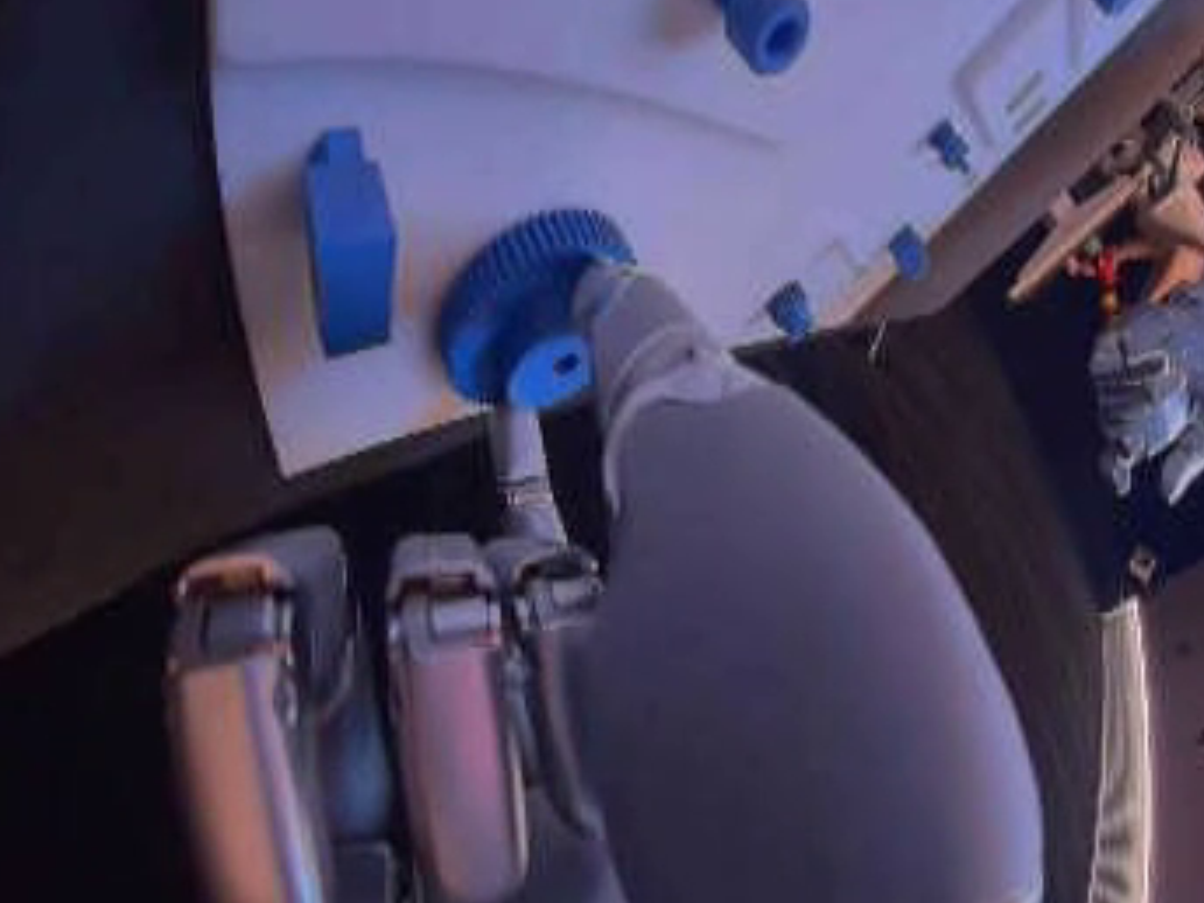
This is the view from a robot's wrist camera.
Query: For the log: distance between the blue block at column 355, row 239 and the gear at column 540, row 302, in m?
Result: 0.060 meters.
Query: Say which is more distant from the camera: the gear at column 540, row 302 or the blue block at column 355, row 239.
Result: The gear.
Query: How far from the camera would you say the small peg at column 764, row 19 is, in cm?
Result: 5.8 centimeters.
